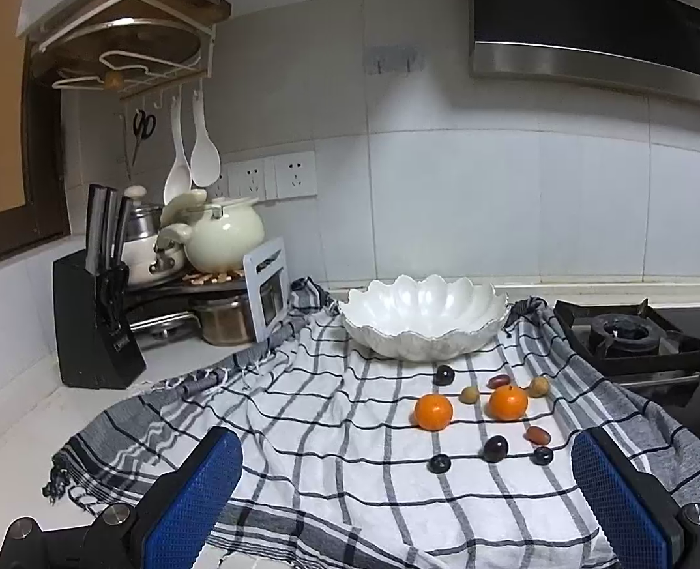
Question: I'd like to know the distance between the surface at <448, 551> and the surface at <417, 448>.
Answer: Estimated: 6 inches.

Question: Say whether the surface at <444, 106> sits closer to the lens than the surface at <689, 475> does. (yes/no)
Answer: No

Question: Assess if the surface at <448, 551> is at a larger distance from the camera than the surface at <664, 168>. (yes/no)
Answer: No

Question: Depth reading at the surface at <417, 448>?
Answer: Its depth is about 16 inches.

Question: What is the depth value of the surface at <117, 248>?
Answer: 23 inches or so.

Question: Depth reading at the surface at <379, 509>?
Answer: That's 13 inches.

